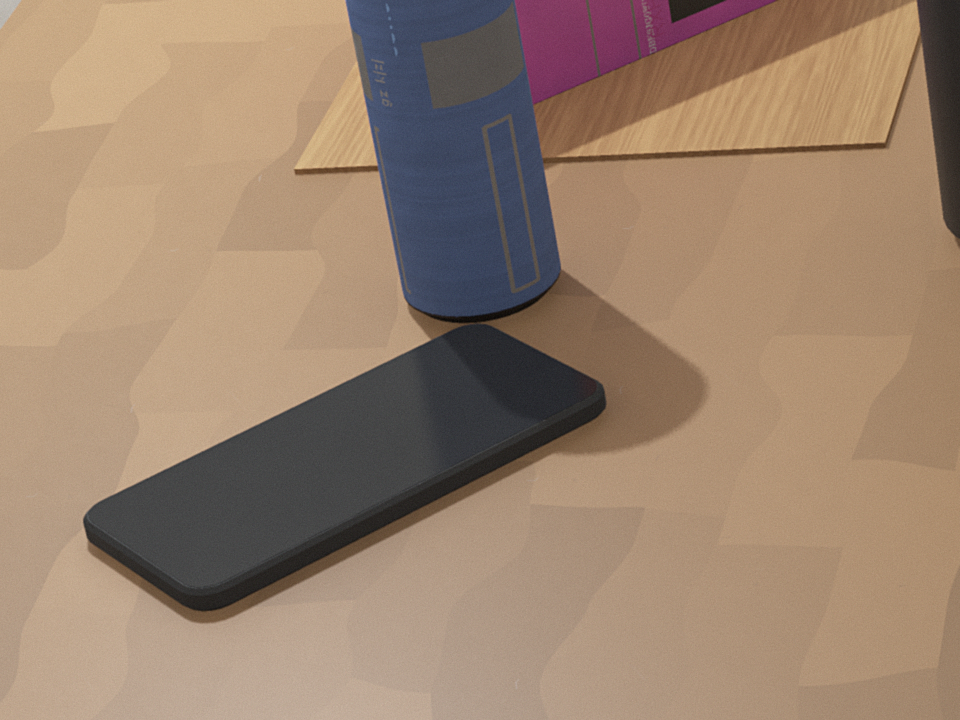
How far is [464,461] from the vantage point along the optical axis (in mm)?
1203

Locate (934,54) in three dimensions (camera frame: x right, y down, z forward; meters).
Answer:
(0.143, -0.096, 1.250)

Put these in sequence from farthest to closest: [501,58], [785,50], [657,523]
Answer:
[785,50] → [501,58] → [657,523]

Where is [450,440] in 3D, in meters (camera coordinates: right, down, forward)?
(-0.009, 0.025, 1.215)

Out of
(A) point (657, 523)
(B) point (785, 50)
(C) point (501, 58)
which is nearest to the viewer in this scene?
(A) point (657, 523)

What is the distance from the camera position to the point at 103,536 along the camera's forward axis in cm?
120.0

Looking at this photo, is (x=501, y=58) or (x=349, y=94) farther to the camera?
(x=349, y=94)

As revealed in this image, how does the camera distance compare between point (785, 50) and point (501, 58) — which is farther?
point (785, 50)

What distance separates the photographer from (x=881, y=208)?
1321 mm

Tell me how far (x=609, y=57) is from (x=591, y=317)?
0.599 ft

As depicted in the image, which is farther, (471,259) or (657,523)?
(471,259)

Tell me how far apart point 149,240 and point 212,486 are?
0.197m

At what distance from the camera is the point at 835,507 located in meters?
1.159

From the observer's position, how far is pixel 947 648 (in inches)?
42.73

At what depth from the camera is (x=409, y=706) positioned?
3.623ft

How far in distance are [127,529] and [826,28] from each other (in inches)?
15.00

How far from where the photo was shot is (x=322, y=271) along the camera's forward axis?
1.348m

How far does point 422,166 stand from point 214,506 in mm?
139

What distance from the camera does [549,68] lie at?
1429 millimetres

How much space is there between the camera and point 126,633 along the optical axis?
3.816ft

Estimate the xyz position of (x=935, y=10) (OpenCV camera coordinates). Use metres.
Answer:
(0.142, -0.109, 1.239)

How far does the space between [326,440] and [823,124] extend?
0.249 metres

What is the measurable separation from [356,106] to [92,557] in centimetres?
30.2
